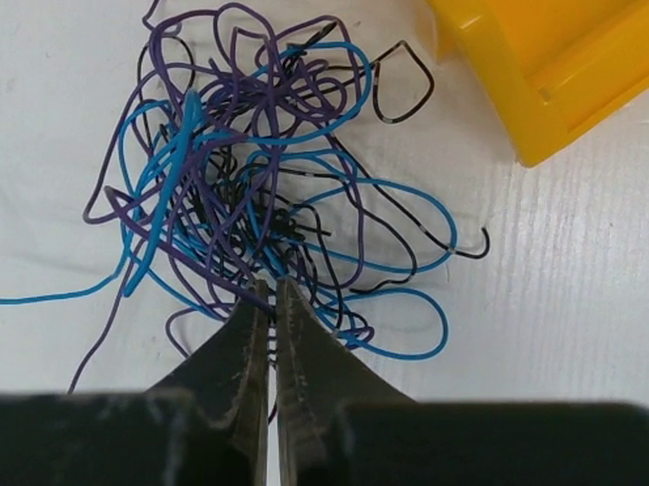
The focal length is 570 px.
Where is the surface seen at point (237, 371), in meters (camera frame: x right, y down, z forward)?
(-0.013, 0.019, 0.085)

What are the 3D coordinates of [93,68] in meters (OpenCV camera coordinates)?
(-0.104, -0.079, 0.244)

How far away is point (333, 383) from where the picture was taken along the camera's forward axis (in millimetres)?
81

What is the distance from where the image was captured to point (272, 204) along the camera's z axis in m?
0.217

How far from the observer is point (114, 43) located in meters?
0.241

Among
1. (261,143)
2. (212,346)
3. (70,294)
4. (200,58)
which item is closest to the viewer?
(212,346)

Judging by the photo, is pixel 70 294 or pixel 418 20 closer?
pixel 418 20

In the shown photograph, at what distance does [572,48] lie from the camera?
0.183 meters

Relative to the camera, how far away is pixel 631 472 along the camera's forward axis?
3.2 cm

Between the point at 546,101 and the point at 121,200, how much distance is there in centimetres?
17.6

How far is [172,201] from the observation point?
22.0cm

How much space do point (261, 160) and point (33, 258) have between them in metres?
0.127

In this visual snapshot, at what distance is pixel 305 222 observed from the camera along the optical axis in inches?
9.13

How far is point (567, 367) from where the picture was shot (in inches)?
8.66

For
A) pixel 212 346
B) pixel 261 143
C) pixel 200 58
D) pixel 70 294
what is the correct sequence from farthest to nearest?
pixel 70 294, pixel 200 58, pixel 261 143, pixel 212 346

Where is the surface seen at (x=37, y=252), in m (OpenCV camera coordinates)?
(-0.137, 0.005, 0.259)

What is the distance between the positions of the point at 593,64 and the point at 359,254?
10.1cm

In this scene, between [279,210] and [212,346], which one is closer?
[212,346]

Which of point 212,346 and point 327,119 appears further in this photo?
point 327,119

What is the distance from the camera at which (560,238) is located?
21.6 cm

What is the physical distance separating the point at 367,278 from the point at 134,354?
4.45 inches

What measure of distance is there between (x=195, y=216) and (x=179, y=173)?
0.75 inches

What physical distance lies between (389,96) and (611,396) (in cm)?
13.9
